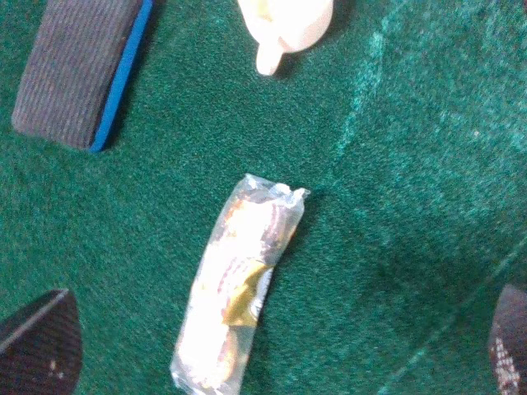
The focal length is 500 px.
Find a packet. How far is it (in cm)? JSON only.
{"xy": [240, 291], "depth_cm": 26.8}
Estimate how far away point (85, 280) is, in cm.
31.5
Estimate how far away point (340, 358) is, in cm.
29.6
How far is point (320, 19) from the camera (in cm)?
28.1
